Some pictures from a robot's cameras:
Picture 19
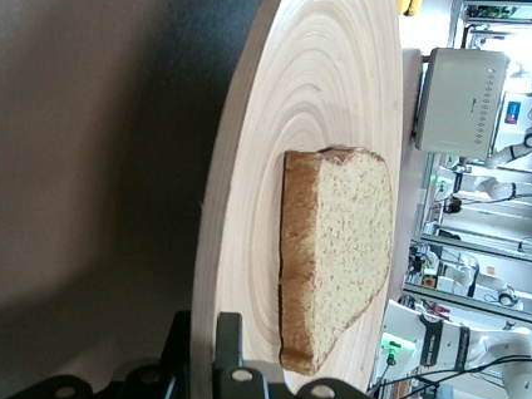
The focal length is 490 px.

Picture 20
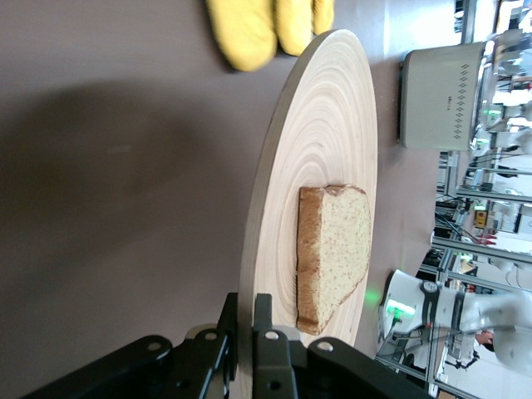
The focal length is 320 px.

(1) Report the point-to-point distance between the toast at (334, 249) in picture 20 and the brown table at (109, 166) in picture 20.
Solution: About 19.0 cm, straight-line.
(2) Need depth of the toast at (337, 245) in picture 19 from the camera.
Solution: The camera is 26.8 cm from the toast at (337, 245) in picture 19.
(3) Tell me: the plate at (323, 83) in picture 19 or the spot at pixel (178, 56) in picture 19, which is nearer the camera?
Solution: The spot at pixel (178, 56) in picture 19 is closest.
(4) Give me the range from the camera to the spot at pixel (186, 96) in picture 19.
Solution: Looks like 20.0 cm.
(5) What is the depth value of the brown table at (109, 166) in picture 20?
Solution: 25.2 cm.
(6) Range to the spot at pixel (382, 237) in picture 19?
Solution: Depth: 33.2 cm.
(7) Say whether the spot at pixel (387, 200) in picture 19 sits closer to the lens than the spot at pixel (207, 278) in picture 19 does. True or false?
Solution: False.
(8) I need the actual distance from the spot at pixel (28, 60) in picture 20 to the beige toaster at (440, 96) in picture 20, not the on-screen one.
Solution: Roughly 79.5 cm.
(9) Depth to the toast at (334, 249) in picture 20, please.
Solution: The depth is 25.7 cm.
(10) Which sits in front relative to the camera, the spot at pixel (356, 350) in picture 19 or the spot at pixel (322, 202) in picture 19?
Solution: The spot at pixel (322, 202) in picture 19 sits closer.
